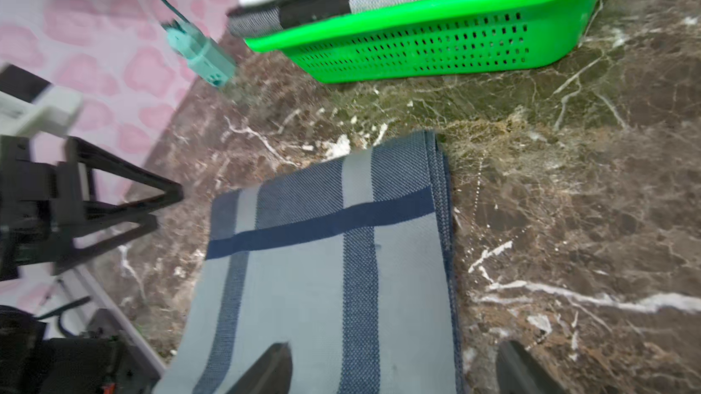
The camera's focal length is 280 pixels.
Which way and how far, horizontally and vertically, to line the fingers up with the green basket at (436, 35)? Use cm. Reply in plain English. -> The move is 3.7 centimetres right and 9.6 centimetres up.
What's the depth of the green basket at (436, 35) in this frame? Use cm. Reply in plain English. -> Around 23.6 centimetres.
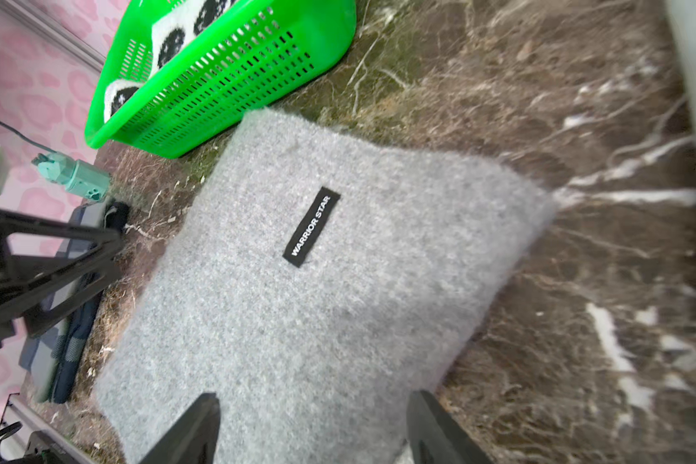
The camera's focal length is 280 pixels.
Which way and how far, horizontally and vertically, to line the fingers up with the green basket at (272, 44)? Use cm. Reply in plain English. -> The move is 3.2 centimetres left and 12.6 centimetres up.
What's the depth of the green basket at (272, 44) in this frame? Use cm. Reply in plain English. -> Around 22.7 centimetres.
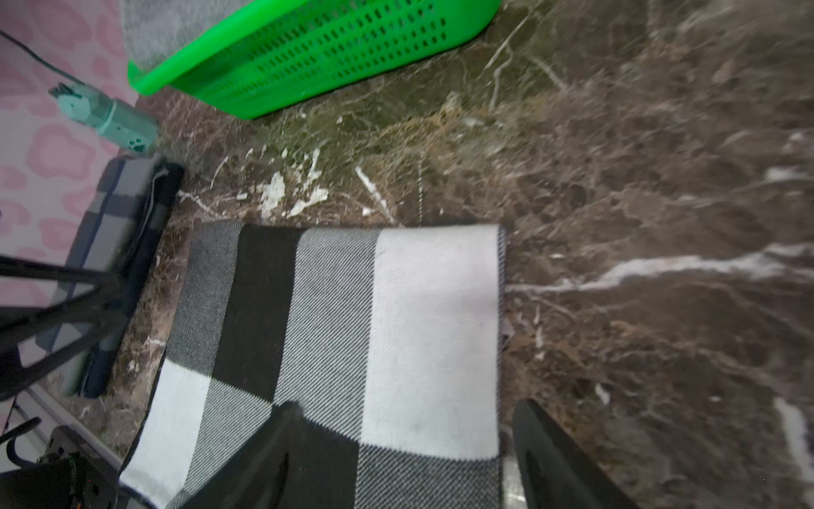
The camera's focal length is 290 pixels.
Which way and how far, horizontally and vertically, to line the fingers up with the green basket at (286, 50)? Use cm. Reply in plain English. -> The move is 9.3 centimetres left and 12.2 centimetres up.
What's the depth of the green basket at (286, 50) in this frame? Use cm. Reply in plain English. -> Around 22.0 centimetres.
